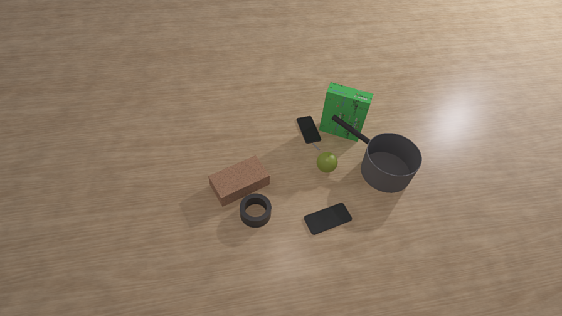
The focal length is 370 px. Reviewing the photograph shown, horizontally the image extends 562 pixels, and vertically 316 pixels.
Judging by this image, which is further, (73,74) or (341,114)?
(73,74)

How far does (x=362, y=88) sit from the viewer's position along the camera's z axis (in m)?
1.71

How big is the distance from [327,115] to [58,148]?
1050mm

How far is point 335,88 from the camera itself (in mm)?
1375

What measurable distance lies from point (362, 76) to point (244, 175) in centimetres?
82.4

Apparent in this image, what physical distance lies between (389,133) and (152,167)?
2.972ft

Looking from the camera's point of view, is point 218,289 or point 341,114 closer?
point 218,289

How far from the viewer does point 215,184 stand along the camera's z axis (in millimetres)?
1277

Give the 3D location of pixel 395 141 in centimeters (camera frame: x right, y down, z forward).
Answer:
(44.3, -6.4, 141.8)

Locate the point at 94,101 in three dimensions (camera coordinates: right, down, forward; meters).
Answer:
(-0.799, -0.240, 1.569)

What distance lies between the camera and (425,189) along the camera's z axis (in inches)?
54.44

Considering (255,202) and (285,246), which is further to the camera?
(255,202)

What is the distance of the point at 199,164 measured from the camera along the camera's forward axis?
1399 mm

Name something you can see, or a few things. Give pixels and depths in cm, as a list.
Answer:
- phone (327, 218): 127.8 cm
- box (239, 180): 129.1 cm
- pot (387, 159): 145.6 cm

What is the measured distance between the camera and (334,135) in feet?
5.00

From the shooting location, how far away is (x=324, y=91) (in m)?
1.68

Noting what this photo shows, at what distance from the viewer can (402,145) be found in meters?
1.42

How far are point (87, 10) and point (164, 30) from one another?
1.512 ft
